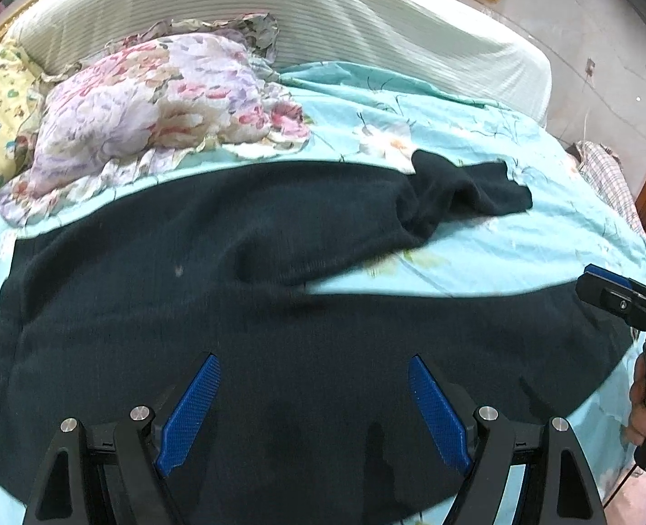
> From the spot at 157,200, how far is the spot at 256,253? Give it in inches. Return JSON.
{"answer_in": 5}
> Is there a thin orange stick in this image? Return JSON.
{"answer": false}
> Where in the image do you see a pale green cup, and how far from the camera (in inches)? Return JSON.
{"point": null, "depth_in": null}
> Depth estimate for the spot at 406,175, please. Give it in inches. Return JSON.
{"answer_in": 13}
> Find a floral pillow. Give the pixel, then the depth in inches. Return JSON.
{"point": [152, 111], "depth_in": 10}
